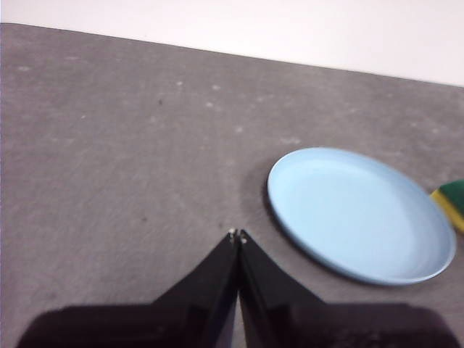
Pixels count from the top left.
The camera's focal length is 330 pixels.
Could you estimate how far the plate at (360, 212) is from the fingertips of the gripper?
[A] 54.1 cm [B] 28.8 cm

[B] 28.8 cm

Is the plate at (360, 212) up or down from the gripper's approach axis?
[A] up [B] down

[B] down

